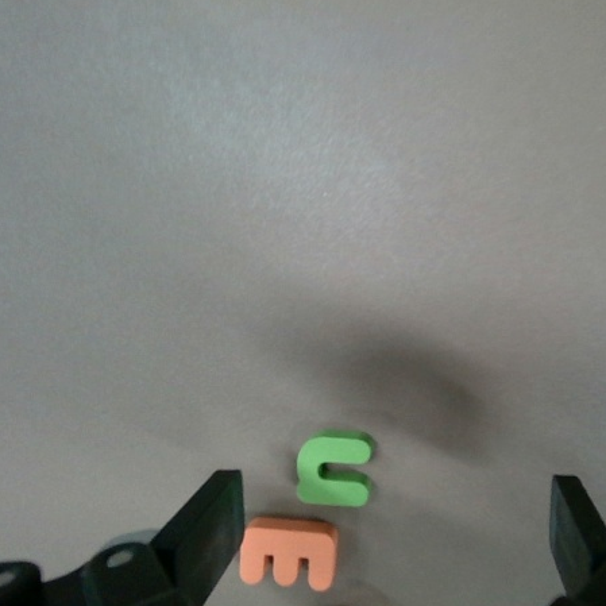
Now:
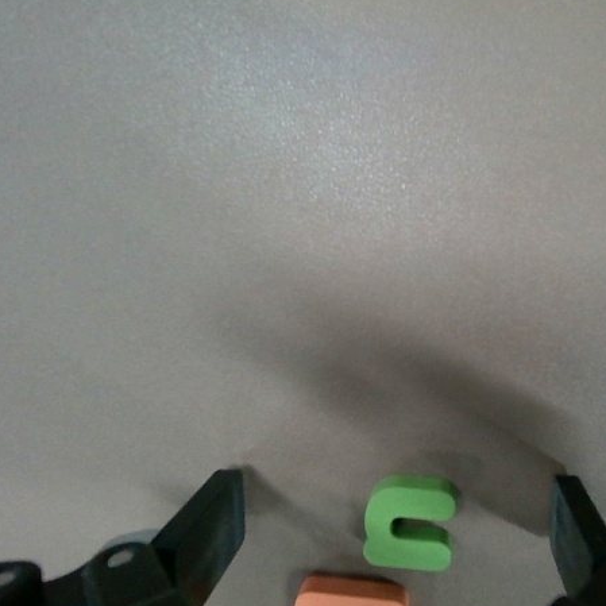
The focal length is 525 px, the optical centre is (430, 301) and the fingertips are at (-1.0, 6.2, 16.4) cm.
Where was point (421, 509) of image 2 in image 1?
[342, 455]
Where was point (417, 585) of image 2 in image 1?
[342, 518]
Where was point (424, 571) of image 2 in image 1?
[346, 507]
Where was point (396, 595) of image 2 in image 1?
[325, 529]
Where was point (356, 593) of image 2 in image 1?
[293, 527]
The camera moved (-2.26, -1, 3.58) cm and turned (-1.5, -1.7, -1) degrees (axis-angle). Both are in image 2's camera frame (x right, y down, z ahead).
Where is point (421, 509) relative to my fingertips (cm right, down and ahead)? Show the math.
Match in image 1: (342, 455)
Lens distortion: small
Without the rotation = (342, 455) rotated by (1.5, 1.7, 1) degrees = (356, 438)
Shift in y = 438 - 509 = -71 px
Pixels from centre = 438 - 301 = 137 px
Depth = (focal length * move down - pixels from centre * move ahead) / shift = (525 * (-1) - 137 * 3.58) / (-71) = (-525 - 490.46) / (-71) = -1015.46 / (-71) = 14.3 cm
Right of the camera = (x - centre x) * depth / focal length = (421 - 430) * 14.3 / 525 = -0.2 cm
Down from the camera = (y - centre y) * depth / focal length = (509 - 301) * 14.3 / 525 = 5.7 cm
From the fingertips = (right, down, depth) - fingertips = (-0.2, 5.7, 14.3) - (-1.0, 6.2, 16.4) = (0.8, -0.5, -2.1) cm
Is that point where the fingertips would close? yes
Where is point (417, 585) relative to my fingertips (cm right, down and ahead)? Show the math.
Match in image 1: (342, 518)
Lens distortion: small
Without the rotation = (342, 518) rotated by (1.5, 1.7, 1) degrees = (355, 500)
Shift in y = 500 - 585 = -85 px
Pixels from centre = 500 - 301 = 199 px
Depth = (focal length * move down - pixels from centre * move ahead) / shift = (525 * (-1) - 199 * 3.58) / (-85) = (-525 - 712.42) / (-85) = -1237.42 / (-85) = 14.6 cm
Right of the camera = (x - centre x) * depth / focal length = (417 - 430) * 14.6 / 525 = -0.4 cm
Down from the camera = (y - centre y) * depth / focal length = (585 - 301) * 14.6 / 525 = 7.9 cm
From the fingertips = (right, down, depth) - fingertips = (-0.4, 7.9, 14.6) - (-1.0, 6.2, 16.4) = (0.6, 1.7, -1.8) cm
Is that point where the fingertips would close? maybe
